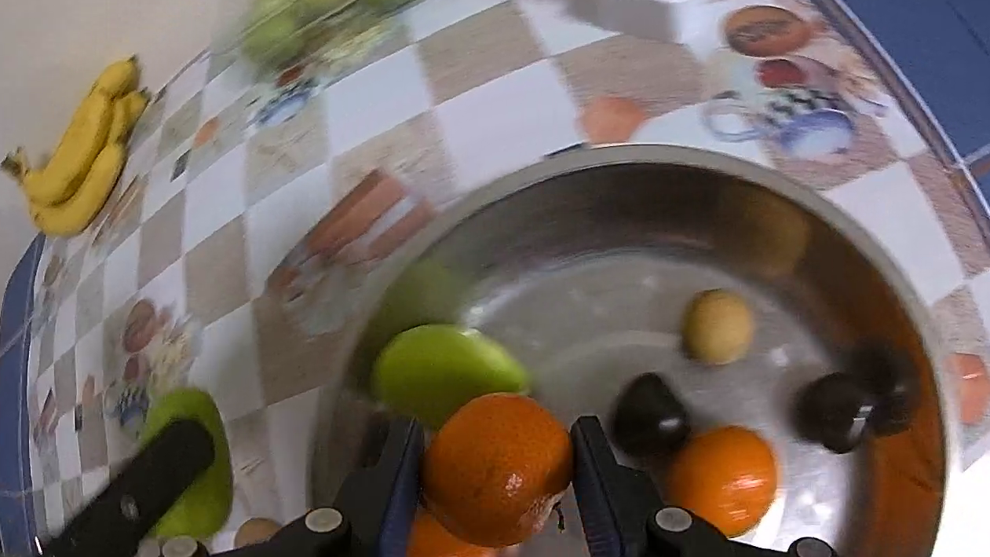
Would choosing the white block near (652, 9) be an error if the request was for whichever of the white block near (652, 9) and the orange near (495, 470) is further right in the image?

no

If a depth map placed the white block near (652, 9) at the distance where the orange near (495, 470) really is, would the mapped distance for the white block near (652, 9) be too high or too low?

too low

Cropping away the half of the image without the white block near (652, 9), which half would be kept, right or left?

right

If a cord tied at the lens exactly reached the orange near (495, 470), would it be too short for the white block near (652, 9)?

yes

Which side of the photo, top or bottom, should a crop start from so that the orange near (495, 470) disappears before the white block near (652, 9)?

bottom

